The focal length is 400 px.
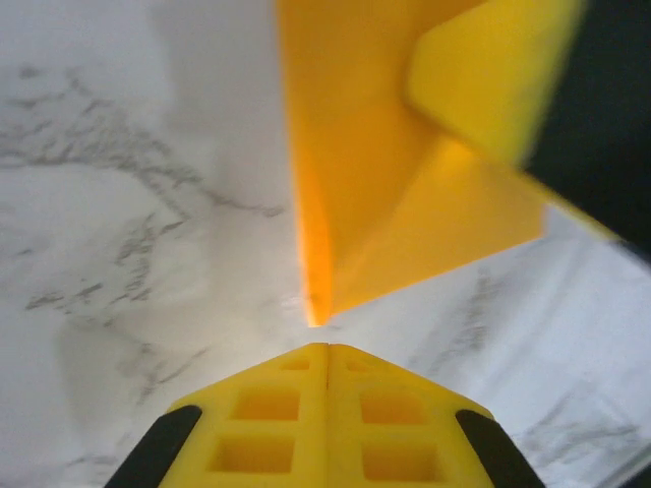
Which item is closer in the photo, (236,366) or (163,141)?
(163,141)

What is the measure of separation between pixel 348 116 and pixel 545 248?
0.104m

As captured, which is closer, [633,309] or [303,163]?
[303,163]

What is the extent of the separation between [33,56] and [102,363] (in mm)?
59

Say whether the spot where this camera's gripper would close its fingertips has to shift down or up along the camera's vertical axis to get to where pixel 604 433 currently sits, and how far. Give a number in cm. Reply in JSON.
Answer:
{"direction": "down", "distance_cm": 8.9}

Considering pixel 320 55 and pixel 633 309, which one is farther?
pixel 633 309

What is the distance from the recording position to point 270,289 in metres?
0.098

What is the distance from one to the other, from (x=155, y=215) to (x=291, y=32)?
4.7 centimetres

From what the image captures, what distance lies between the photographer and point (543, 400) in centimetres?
19.0

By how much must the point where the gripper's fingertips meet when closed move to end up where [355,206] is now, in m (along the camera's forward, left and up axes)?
(0.008, -0.007, 0.039)

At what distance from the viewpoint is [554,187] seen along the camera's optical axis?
7.2 cm

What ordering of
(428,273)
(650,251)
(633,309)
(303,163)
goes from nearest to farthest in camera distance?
(650,251) → (303,163) → (428,273) → (633,309)

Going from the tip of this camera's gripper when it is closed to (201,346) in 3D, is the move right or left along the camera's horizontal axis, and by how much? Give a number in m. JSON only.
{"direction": "left", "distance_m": 0.030}

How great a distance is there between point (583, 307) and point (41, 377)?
0.204m

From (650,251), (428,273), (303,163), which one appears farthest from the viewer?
(428,273)

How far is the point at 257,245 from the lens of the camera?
93 mm

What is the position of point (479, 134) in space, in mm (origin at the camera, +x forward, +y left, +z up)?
(79, -31, 21)

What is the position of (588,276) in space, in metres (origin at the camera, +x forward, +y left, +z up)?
(0.176, -0.118, -0.015)

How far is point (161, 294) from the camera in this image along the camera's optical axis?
0.086 meters

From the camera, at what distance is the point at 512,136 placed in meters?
0.074

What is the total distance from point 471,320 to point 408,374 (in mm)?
77

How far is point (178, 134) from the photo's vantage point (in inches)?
3.07

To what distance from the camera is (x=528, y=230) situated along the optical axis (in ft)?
0.471

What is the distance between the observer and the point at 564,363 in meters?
0.189

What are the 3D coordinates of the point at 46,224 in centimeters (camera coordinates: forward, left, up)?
(7.2, 5.0, 0.3)

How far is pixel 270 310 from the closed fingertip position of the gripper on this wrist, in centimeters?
2.0

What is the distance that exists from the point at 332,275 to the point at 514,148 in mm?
53
